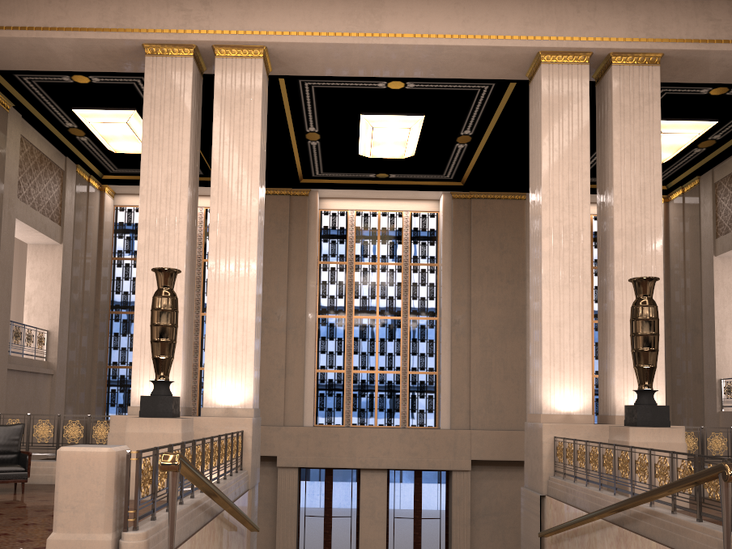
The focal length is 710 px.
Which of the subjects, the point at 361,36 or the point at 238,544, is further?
the point at 361,36

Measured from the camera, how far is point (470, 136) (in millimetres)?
14477

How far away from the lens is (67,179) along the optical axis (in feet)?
50.4

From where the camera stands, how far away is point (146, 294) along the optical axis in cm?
1009

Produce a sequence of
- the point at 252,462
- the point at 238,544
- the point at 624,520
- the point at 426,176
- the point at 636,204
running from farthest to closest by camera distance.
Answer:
the point at 426,176, the point at 636,204, the point at 252,462, the point at 238,544, the point at 624,520

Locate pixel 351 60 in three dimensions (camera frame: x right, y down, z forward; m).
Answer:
(-0.23, -3.20, 11.18)

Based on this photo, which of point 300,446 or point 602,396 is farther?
point 300,446

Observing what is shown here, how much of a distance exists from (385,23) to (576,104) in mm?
3005

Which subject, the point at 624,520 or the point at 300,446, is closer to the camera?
the point at 624,520

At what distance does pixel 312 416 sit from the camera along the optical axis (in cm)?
1646

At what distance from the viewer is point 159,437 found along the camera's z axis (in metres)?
8.15

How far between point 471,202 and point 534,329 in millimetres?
7308

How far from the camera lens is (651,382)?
28.6 feet

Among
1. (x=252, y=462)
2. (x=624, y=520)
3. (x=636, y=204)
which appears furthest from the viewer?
(x=636, y=204)

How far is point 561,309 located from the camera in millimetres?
10204

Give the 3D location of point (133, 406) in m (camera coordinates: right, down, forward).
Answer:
(-3.26, 1.84, 9.76)

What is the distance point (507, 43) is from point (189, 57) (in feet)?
15.1

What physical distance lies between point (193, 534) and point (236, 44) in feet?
24.2

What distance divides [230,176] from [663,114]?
8006 millimetres

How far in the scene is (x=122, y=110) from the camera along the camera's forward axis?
43.6 feet

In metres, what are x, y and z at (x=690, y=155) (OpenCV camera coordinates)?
(6.72, -2.44, 15.35)

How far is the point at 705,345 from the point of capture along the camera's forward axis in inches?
606

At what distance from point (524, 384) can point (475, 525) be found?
3506 millimetres
